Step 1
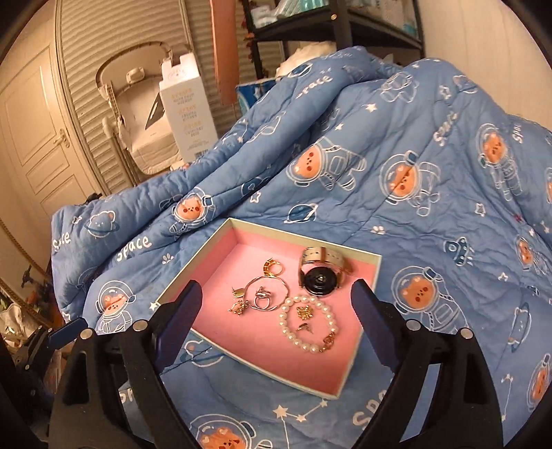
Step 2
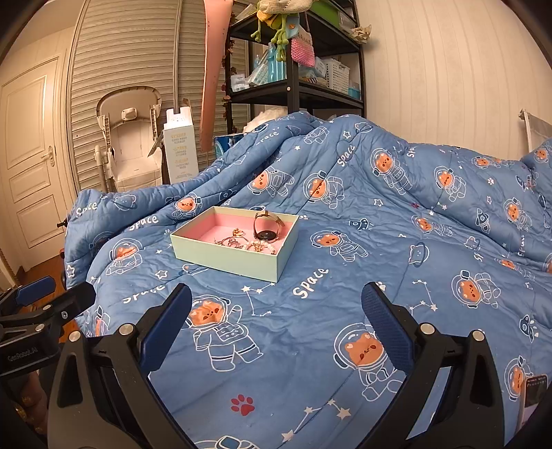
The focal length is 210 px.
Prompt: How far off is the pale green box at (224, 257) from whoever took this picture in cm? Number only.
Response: 31.7

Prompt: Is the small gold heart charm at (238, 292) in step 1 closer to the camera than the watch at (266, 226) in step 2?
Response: Yes

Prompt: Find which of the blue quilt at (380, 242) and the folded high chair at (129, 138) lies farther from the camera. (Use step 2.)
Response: folded high chair

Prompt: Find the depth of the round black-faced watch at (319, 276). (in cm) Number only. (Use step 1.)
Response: 24.1

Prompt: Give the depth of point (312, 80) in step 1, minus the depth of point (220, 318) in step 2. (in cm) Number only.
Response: 8.0

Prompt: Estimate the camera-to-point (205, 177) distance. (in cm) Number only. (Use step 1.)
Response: 34.8

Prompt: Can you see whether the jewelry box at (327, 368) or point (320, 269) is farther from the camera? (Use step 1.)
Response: point (320, 269)

